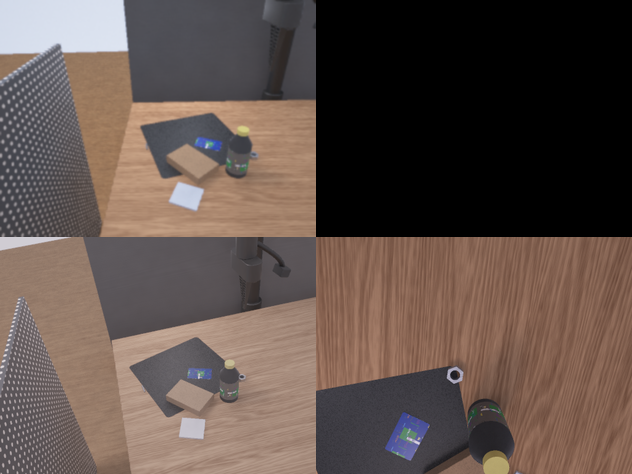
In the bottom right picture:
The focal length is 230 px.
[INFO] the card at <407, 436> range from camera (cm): 40.7
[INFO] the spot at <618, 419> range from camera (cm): 42.2
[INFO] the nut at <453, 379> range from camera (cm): 38.5
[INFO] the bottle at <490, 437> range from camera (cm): 28.6
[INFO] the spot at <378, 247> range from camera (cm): 35.7
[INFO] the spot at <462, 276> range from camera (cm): 37.0
